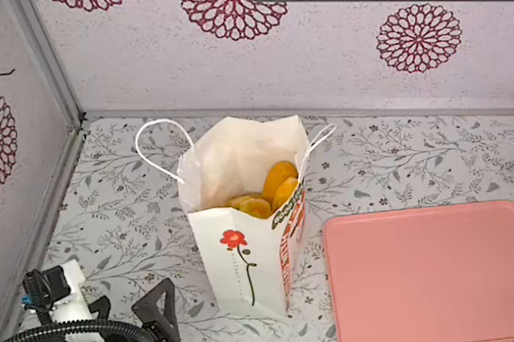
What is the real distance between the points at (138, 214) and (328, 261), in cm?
37.0
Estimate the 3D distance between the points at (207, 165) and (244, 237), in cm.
15.8
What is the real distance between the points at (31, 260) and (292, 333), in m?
0.522
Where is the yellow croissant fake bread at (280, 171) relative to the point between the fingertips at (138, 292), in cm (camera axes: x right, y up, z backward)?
14.8, 14.1, -27.7
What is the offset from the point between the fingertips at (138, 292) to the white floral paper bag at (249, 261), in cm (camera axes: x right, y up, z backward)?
11.1, 1.0, -16.1
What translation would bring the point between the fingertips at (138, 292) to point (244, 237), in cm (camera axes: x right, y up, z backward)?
10.9, 5.0, -11.8
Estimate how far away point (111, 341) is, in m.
0.573
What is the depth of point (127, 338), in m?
0.569
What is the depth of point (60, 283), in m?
0.563
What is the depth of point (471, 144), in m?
1.194
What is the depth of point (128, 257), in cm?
102.3
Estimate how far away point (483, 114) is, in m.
1.260
